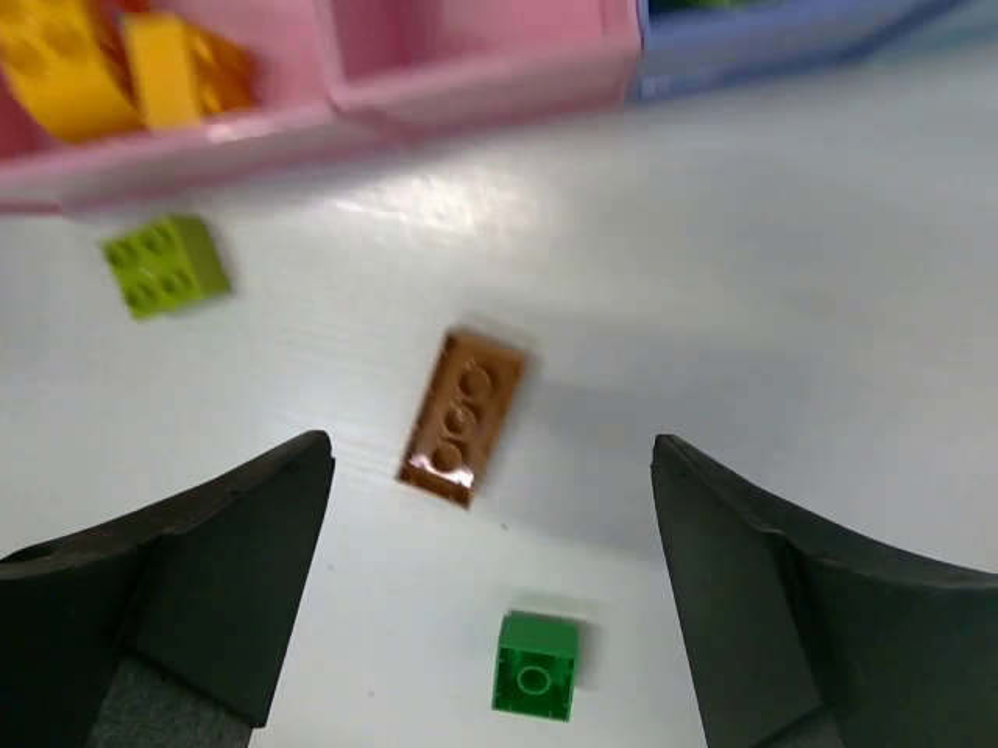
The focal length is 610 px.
[request] For the quickest grab of the yellow brick at x=192, y=77, should the gripper parked at the left or right edge of the picture be used?
[reply] left
[request] From the camera's view, which side of the gripper, right or left, is opposite the side the yellow brick at x=192, y=77 is on?
[reply] right
[request] Reading the photo row by row from the top, which of the yellow brick at x=192, y=77 or the green brick at x=164, y=264 would you reach first?
[reply] the yellow brick
